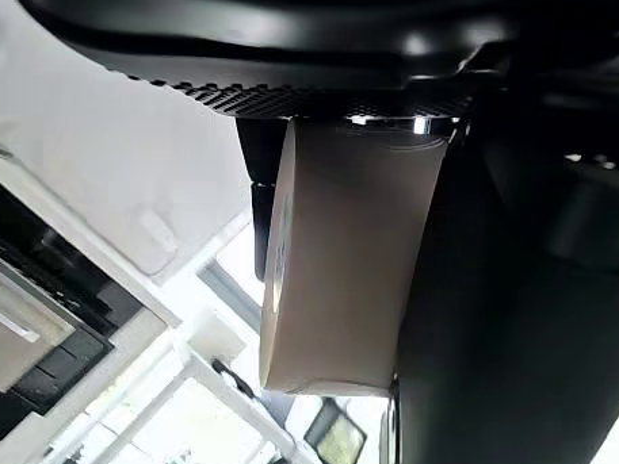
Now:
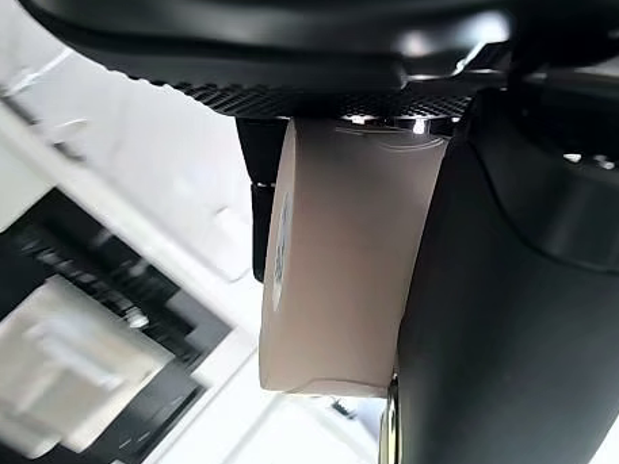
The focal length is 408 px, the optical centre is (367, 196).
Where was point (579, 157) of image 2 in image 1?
on the gripper
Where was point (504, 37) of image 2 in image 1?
on the gripper
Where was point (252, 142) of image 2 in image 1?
on the gripper
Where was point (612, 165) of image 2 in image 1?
on the gripper
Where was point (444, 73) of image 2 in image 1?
on the gripper
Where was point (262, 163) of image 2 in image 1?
on the gripper
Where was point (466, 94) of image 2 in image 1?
on the gripper
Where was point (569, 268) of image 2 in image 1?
on the gripper
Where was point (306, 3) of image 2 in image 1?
on the gripper
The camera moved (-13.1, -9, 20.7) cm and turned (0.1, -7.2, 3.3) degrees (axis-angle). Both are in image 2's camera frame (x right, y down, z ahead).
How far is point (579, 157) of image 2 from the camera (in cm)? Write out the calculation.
Same point in image 1: it moves with the camera, so can't triangulate
Estimated depth ≈ 5.5 cm
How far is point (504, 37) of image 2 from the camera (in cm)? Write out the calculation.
Same point in image 1: it moves with the camera, so can't triangulate
Estimated depth ≈ 5.4 cm
